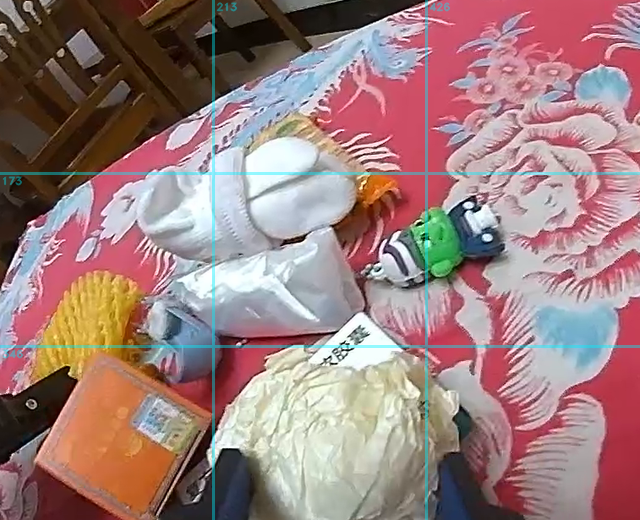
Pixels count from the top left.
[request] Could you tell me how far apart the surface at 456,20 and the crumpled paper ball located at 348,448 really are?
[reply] Around 301 mm.
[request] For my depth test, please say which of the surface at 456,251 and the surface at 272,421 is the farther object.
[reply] The surface at 456,251.
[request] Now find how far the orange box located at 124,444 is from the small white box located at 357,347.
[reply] Around 81 mm.
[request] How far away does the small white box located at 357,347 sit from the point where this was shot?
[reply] Around 159 mm.
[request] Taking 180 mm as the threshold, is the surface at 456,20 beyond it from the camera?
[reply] Yep.
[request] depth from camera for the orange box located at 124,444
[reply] Around 149 mm.
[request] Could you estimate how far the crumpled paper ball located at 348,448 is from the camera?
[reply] Around 105 mm.
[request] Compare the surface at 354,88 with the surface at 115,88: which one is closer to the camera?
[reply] The surface at 354,88.
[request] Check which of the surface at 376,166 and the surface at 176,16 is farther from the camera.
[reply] The surface at 176,16.
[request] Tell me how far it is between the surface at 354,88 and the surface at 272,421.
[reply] Around 245 mm.
